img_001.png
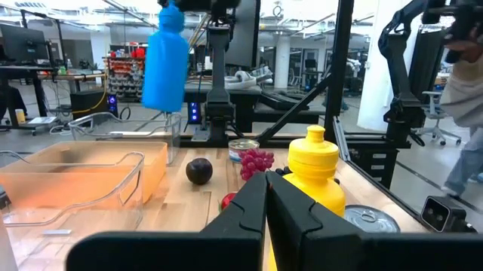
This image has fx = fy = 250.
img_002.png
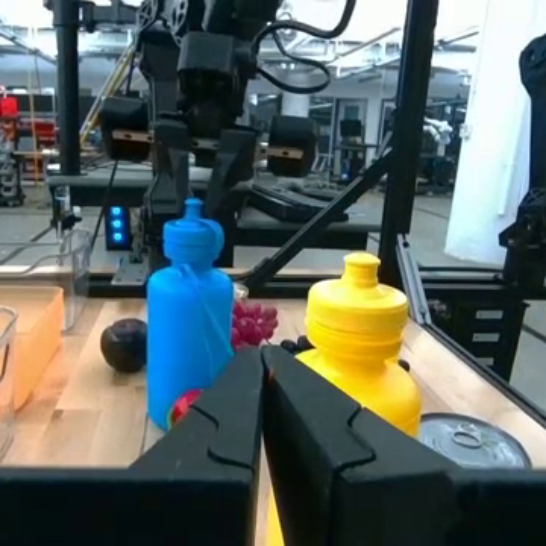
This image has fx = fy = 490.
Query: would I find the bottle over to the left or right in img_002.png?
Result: left
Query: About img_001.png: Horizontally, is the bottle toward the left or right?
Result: left
